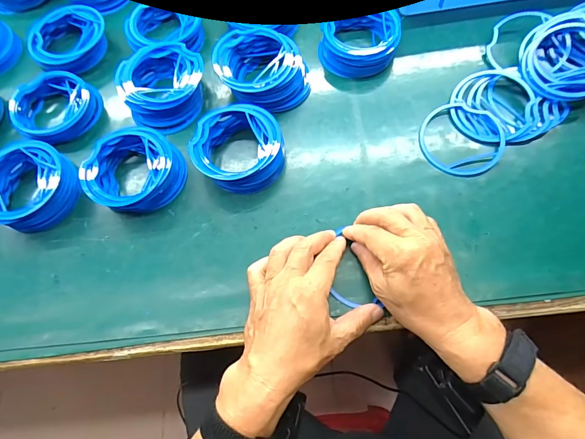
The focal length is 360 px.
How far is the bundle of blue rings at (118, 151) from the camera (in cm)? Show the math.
Endpoints: (78, 169), (187, 169)
Real span ≈ 12.5 cm
Span in pixels = 187 − 78 = 109 px
Depth = focal length × real span ÷ span in pixels = 360 × 12.5 ÷ 109 = 41.3 cm
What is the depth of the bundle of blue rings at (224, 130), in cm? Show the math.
Endpoints: (188, 149), (284, 149)
Real span ≈ 11.2 cm
Span in pixels = 284 − 188 = 96 px
Depth = focal length × real span ÷ span in pixels = 360 × 11.2 ÷ 96 = 42.0 cm
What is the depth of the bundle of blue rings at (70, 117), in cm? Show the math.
Endpoints: (8, 107), (104, 107)
Real span ≈ 12.1 cm
Span in pixels = 104 − 8 = 96 px
Depth = focal length × real span ÷ span in pixels = 360 × 12.1 ÷ 96 = 45.4 cm
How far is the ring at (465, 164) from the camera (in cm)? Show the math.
Endpoints: (418, 140), (506, 140)
Real span ≈ 10.3 cm
Span in pixels = 506 − 418 = 88 px
Depth = focal length × real span ÷ span in pixels = 360 × 10.3 ÷ 88 = 42.1 cm
